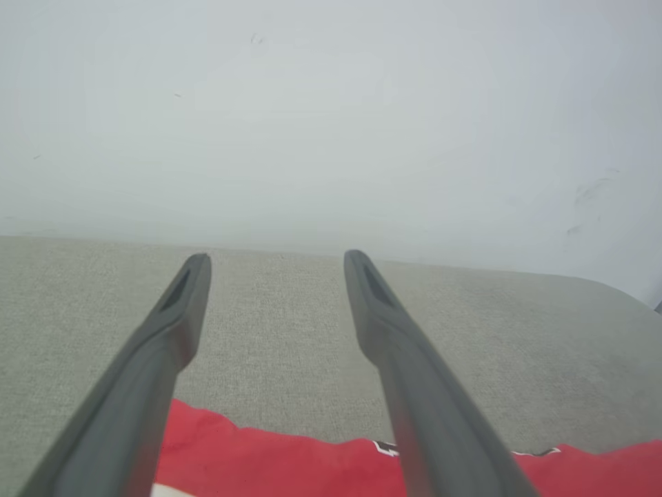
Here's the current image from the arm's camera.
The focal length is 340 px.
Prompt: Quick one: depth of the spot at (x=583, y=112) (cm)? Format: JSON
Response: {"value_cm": 66}

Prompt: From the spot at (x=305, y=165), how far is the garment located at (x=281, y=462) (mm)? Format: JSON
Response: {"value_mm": 455}

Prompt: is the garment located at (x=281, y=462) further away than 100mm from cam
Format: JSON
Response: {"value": true}

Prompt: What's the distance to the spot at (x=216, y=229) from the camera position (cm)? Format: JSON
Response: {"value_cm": 59}

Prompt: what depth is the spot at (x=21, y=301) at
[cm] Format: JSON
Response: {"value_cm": 28}

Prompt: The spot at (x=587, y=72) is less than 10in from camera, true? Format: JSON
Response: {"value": false}

